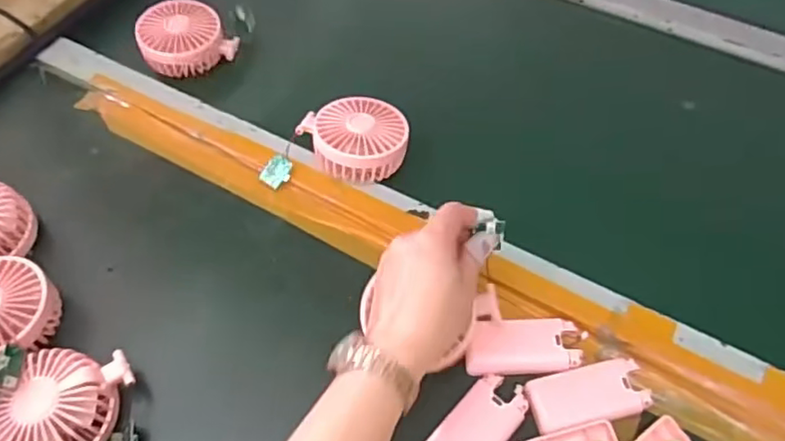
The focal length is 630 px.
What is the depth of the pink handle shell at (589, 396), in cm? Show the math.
Opposite edges: (534, 418), (650, 390)
Physical size: about 9.3 cm
Size in pixels = sqrt((650 - 534)^2 + (418 - 390)^2) = 119 px
Distance = focal length * physical size / size in pixels = 630 * 9.3 / 119 = 49.2 cm
